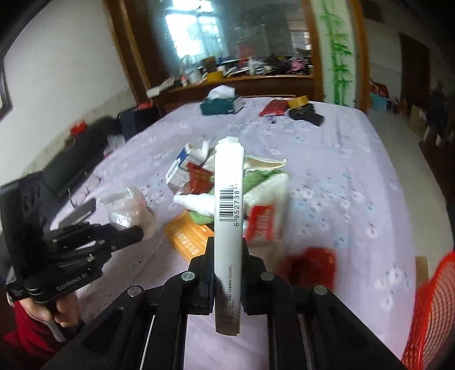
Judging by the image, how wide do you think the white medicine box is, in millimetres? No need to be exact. Around 13 mm.
